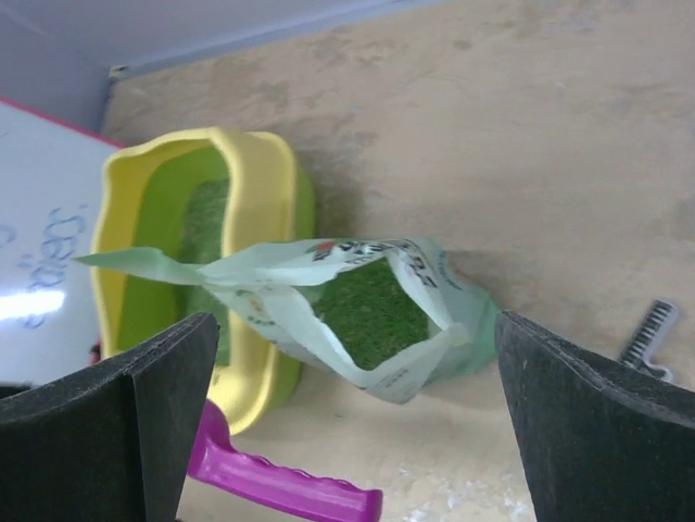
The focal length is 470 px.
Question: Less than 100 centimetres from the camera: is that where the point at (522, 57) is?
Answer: Yes.

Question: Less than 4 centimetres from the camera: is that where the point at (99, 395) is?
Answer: No.

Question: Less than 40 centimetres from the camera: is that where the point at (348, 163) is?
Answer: No.

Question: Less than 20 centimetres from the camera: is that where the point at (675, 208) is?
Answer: No.

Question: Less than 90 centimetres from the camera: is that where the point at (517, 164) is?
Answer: Yes.

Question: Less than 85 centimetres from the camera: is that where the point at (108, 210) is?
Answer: Yes.

